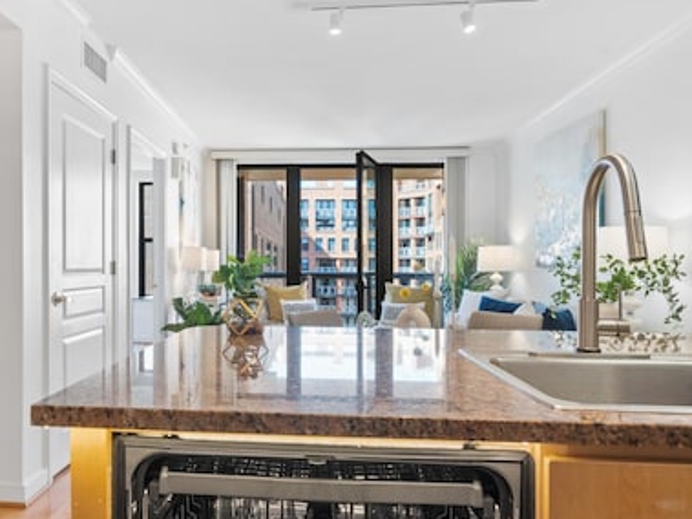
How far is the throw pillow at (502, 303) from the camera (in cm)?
569.1
